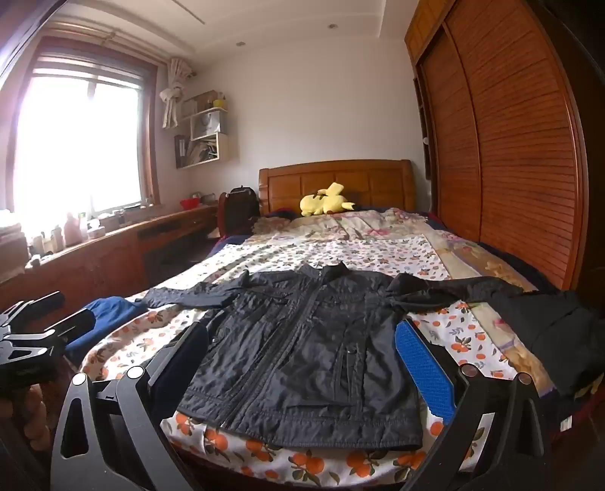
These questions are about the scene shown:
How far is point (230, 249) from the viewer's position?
4.600ft

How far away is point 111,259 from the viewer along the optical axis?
1032mm

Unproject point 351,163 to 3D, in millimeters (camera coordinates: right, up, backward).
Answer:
(456, 885, -2032)

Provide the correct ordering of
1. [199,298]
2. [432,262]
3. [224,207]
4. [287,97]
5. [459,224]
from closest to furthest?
[199,298] < [432,262] < [459,224] < [224,207] < [287,97]

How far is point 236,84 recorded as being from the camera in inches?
77.51

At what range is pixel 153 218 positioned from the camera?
181.1cm

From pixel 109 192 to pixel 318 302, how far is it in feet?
6.522

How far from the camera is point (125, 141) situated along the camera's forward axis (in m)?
1.499

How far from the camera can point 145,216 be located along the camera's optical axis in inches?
66.89

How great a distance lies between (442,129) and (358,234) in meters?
1.050

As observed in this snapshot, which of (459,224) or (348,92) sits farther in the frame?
(348,92)

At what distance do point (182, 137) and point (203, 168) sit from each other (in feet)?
1.491

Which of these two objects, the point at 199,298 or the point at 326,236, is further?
the point at 326,236

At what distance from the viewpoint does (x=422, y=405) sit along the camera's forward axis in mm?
251

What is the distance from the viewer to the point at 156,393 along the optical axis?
0.186ft

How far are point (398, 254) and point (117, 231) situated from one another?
1667 millimetres

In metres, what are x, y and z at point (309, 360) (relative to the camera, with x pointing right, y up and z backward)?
(0.013, -0.194, -0.406)
